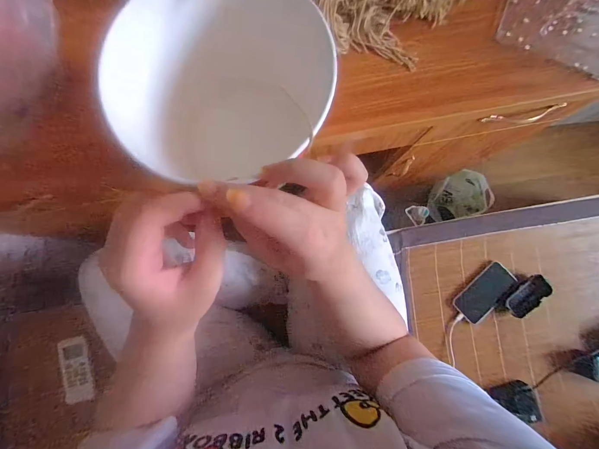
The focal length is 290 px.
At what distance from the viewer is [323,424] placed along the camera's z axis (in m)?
0.287

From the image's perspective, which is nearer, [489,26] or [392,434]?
[392,434]

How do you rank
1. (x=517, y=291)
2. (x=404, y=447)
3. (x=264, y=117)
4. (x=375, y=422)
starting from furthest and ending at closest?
(x=517, y=291), (x=264, y=117), (x=375, y=422), (x=404, y=447)

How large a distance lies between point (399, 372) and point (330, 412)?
0.085 metres

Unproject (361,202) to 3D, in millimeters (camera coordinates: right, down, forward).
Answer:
(101, -36, 470)

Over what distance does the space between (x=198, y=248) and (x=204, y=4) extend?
0.643 ft

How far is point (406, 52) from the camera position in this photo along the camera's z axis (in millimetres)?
345

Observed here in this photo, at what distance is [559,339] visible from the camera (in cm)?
64.0

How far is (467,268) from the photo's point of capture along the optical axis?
0.633 meters

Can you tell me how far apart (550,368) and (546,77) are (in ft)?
2.028

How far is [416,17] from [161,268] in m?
0.401

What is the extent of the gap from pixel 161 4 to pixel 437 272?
665mm

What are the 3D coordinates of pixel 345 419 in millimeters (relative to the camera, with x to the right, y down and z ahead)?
(45, 191, 281)

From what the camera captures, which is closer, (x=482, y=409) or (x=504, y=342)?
(x=482, y=409)

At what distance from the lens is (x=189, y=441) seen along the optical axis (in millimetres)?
294

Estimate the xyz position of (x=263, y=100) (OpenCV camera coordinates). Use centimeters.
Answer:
(-3.9, -13.4, 31.0)

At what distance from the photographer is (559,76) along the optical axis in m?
0.345

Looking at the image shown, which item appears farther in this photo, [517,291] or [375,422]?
[517,291]

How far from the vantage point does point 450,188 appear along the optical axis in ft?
3.055

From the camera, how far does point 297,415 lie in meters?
0.308

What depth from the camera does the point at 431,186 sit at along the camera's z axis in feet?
3.169

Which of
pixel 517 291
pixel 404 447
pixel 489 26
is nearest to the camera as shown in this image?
pixel 404 447

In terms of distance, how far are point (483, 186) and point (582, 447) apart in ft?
2.174
